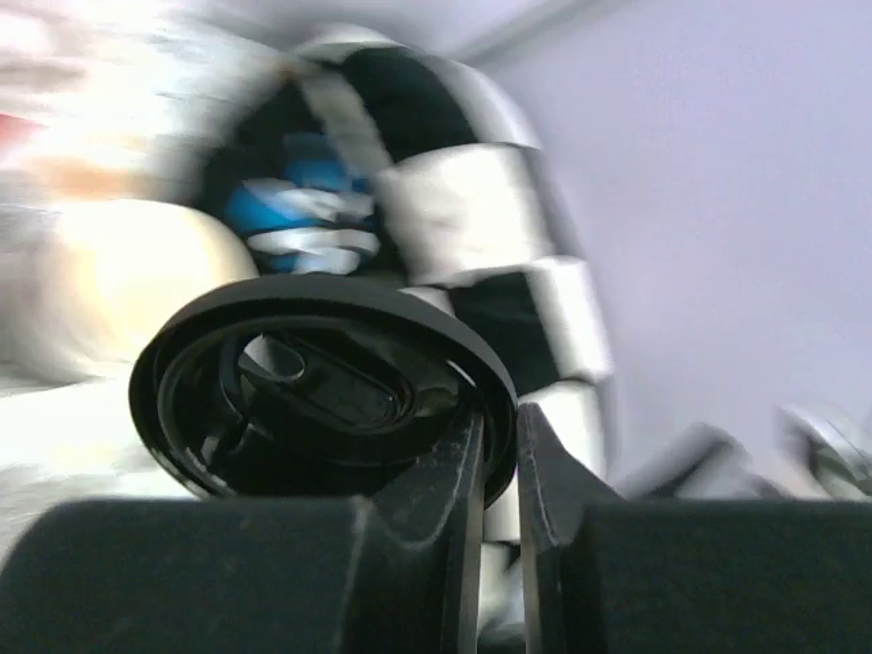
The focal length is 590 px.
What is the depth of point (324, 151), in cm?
60.7
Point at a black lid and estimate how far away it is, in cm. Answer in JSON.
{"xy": [329, 383], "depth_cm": 15.2}
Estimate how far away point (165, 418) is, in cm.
13.7
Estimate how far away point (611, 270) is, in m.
0.880
